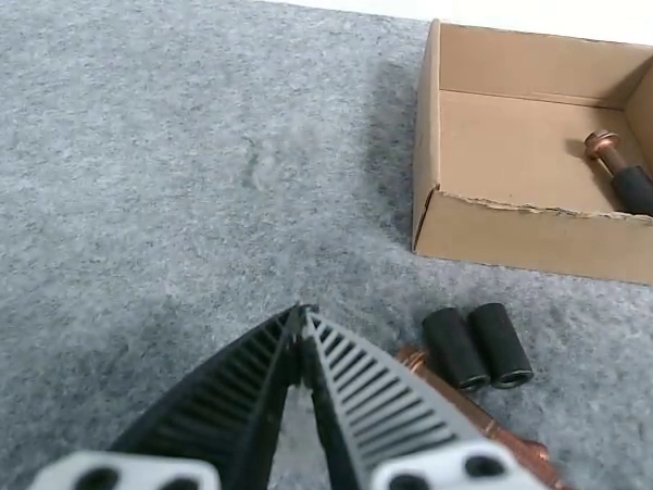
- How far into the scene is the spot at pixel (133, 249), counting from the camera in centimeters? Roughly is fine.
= 25
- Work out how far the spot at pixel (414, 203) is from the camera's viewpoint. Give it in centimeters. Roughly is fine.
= 26
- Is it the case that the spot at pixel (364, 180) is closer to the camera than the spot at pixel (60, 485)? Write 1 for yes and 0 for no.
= 0
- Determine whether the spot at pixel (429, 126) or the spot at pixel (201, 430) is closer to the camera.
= spot at pixel (201, 430)
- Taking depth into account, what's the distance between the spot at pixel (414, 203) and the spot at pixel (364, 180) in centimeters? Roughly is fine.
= 4
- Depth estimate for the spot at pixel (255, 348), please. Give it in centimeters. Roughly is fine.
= 11
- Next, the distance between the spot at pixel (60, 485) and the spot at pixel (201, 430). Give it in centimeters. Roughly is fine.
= 2
